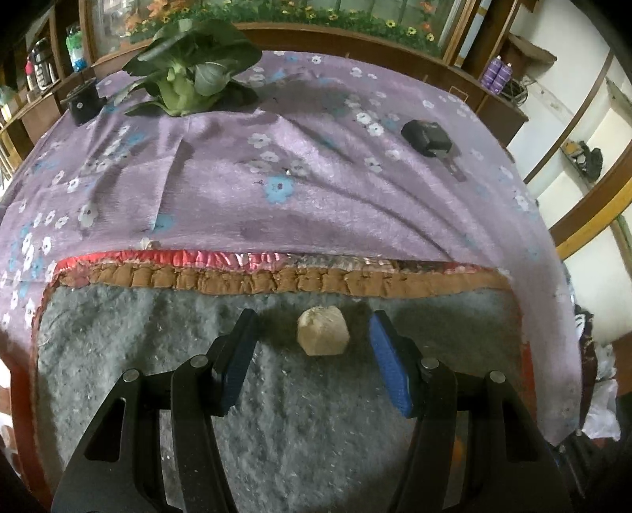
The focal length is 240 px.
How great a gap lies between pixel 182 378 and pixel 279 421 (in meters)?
0.07

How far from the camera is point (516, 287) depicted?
0.560 ft

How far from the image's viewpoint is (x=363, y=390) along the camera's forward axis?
0.385ft

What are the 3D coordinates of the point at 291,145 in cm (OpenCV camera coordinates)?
(-1.9, -10.0, 20.1)

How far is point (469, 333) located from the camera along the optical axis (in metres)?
0.14

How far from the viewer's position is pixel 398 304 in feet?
0.46

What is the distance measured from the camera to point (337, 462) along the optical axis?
0.10m

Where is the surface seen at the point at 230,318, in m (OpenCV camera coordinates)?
(-0.044, 0.033, 0.122)

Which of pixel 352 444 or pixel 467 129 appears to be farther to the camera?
pixel 467 129

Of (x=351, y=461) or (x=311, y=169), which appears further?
(x=311, y=169)

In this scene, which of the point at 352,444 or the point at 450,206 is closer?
the point at 352,444

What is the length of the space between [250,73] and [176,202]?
0.28 m

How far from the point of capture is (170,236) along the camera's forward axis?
5.53 inches

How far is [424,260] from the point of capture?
160 mm

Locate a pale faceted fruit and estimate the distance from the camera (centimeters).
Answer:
[323,330], 11.5 centimeters

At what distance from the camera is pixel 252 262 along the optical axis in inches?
5.36

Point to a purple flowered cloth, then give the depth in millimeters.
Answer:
(316,189), 173 millimeters

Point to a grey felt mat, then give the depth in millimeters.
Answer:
(276, 434), 100 millimeters

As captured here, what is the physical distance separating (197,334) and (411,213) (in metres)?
0.17

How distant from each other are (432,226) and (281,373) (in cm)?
15.6
